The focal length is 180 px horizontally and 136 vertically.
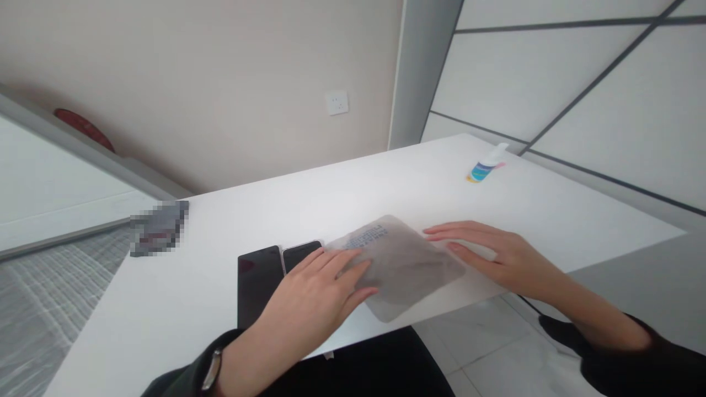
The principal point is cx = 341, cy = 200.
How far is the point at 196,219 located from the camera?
1.388 ft

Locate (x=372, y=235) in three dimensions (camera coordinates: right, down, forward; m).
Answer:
(0.054, 0.081, 0.309)

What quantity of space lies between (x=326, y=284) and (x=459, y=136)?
583 mm

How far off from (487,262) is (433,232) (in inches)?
2.72

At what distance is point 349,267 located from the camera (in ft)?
0.69

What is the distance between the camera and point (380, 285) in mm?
249

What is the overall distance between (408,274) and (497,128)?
0.59 meters

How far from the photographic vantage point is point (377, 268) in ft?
0.87

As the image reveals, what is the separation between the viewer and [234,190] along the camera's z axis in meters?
0.43

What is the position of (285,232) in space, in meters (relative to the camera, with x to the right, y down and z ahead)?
(-0.127, 0.092, 0.394)

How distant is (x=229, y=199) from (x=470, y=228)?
1.607 ft

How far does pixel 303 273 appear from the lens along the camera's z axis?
19.6 cm

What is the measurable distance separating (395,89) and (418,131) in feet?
0.75

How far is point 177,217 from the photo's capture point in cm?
41.1

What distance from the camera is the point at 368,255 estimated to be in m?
0.28

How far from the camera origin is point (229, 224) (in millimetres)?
418

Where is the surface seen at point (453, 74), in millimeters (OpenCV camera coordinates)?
(337, -509, 528)

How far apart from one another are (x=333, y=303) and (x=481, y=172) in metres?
0.39
